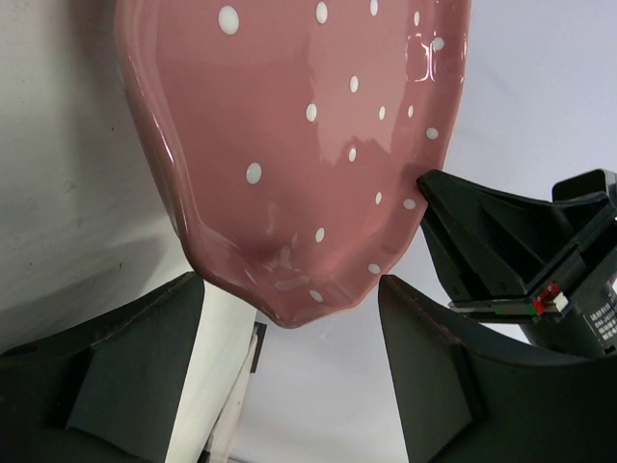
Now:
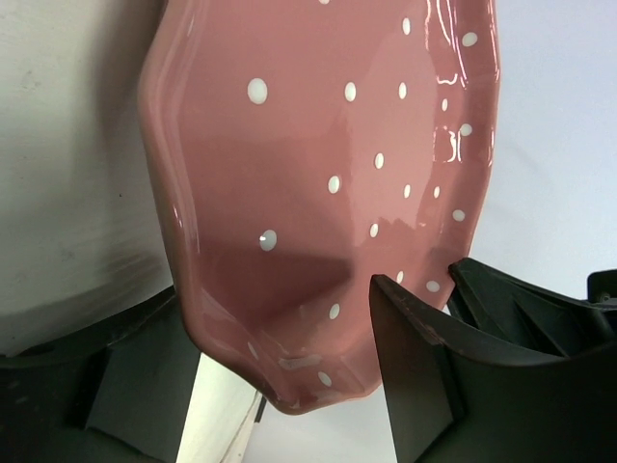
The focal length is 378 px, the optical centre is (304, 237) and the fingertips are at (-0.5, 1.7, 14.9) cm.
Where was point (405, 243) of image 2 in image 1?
[381, 165]
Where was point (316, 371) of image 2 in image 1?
[308, 290]
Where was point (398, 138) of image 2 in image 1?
[371, 59]
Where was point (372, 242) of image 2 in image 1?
[351, 167]
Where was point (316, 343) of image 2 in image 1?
[306, 265]
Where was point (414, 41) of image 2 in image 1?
out of view
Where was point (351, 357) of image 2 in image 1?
[339, 274]
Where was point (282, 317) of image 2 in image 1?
[273, 244]
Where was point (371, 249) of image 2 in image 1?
[350, 173]
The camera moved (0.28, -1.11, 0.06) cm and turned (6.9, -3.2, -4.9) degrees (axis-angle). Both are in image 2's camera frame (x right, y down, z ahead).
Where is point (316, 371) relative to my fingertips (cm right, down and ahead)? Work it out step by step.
In image 1: (308, 290)
Lens distortion: small
Without the rotation = (308, 290) rotated by (-6.9, 3.2, 4.9) degrees = (323, 339)
Disparity in y = 339 - 371 = -32 px
Pixels from centre = 339 - 237 = 102 px
Depth = (focal length · move down - pixels from centre · move ahead) / disparity = (378 · (-1.11) - 102 · 0.06) / (-32) = (-419.58 - 6.12) / (-32) = -425.7 / (-32) = 13.3 cm
Right of the camera = (x - centre x) · depth / focal length = (316 - 304) · 13.3 / 378 = 0.4 cm
Down from the camera = (y - centre y) · depth / focal length = (371 - 237) · 13.3 / 378 = 4.7 cm
Offset = (right, down, depth) - fingertips = (0.4, 4.7, 13.3) - (-0.5, 1.7, 14.9) = (0.9, 3.0, -1.6) cm
If I closed now, would that point be between the fingertips? maybe
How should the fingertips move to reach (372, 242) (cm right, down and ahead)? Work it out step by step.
In image 1: (351, 167)
Lens distortion: small
Without the rotation = (351, 167) rotated by (-6.9, 3.2, 4.9) degrees = (376, 218)
Disparity in y = 218 - 242 = -24 px
Pixels from centre = 218 - 237 = -19 px
Depth = (focal length · move down - pixels from centre · move ahead) / disparity = (378 · (-1.11) - (-19) · 0.06) / (-24) = (-419.58 - (-1.14)) / (-24) = -418.44 / (-24) = 17.4 cm
Right of the camera = (x - centre x) · depth / focal length = (372 - 304) · 17.4 / 378 = 3.1 cm
Down from the camera = (y - centre y) · depth / focal length = (242 - 237) · 17.4 / 378 = 0.2 cm
Offset = (right, down, depth) - fingertips = (3.1, 0.2, 17.4) - (-0.5, 1.7, 14.9) = (3.6, -1.5, 2.5) cm
If I closed now, would that point be between the fingertips? no
